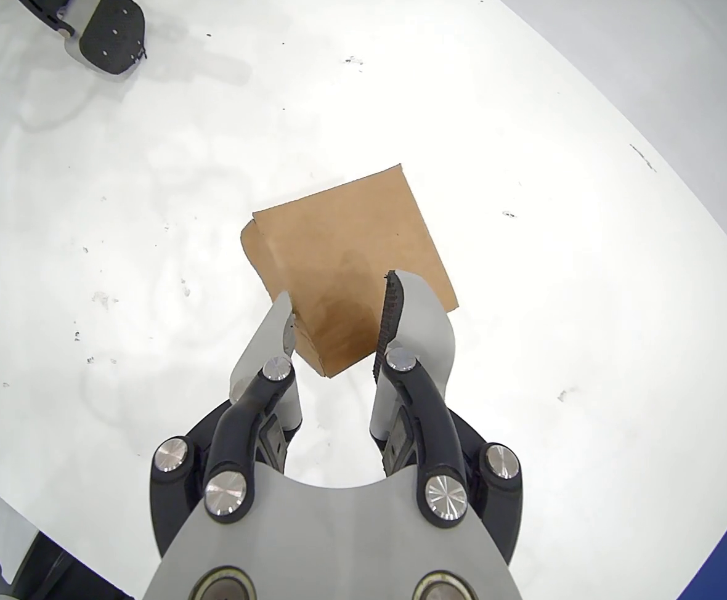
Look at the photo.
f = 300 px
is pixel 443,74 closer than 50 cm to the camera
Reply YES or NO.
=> YES
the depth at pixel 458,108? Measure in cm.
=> It's 23.3 cm away.
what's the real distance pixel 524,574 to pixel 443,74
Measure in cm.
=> They're about 44.1 cm apart.
